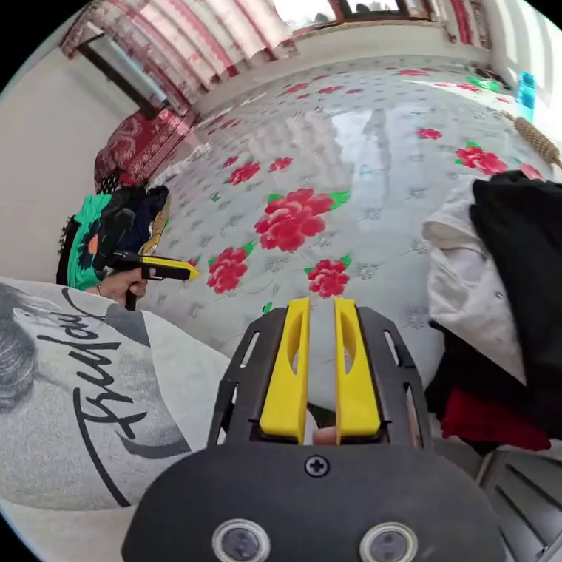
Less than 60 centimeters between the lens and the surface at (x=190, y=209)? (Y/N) N
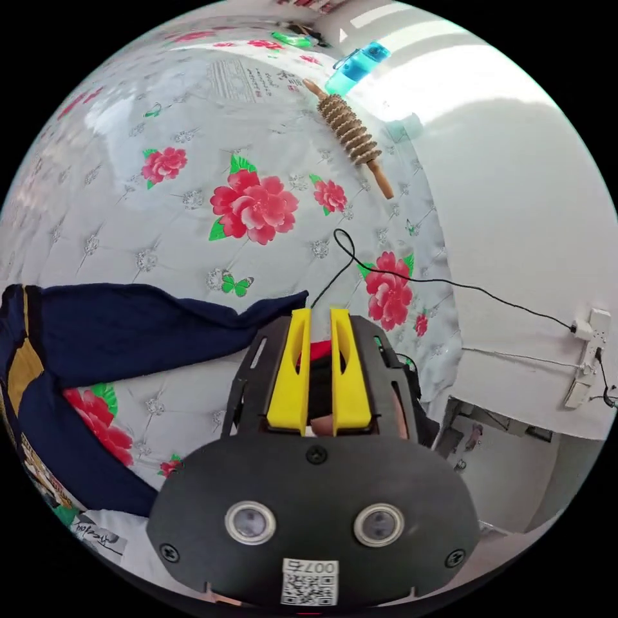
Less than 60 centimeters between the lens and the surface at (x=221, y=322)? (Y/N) Y
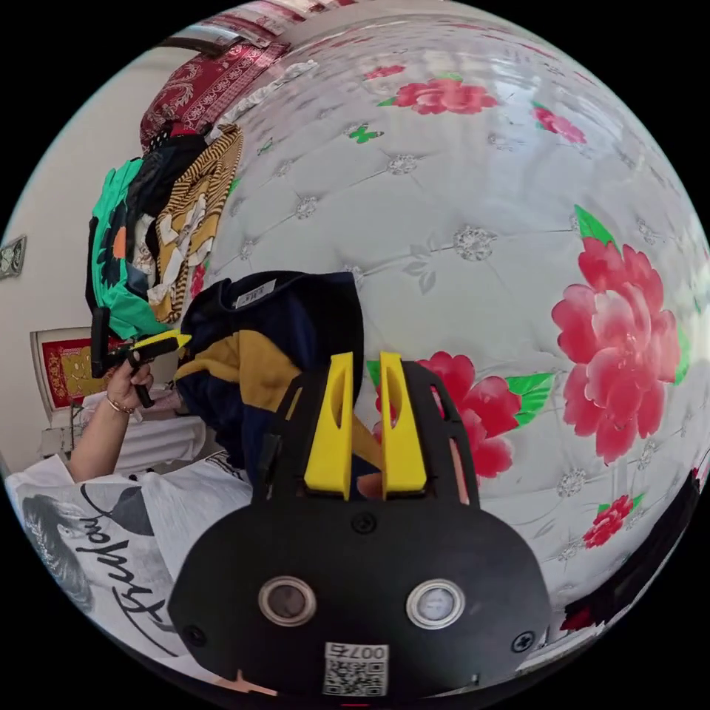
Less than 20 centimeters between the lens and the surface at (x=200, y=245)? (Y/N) N
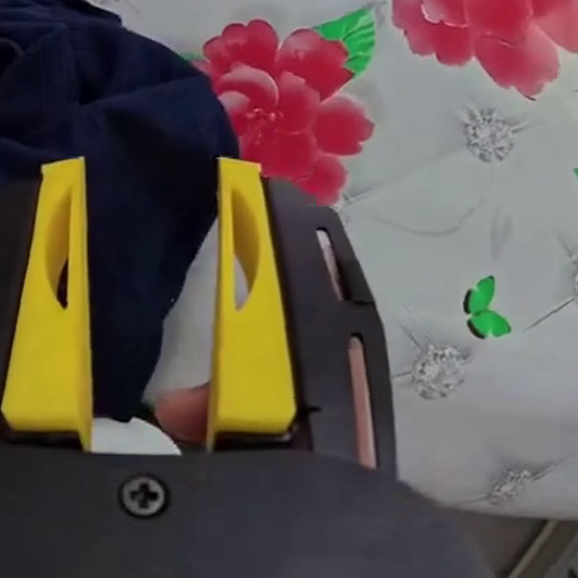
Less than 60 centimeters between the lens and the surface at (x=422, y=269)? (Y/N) Y
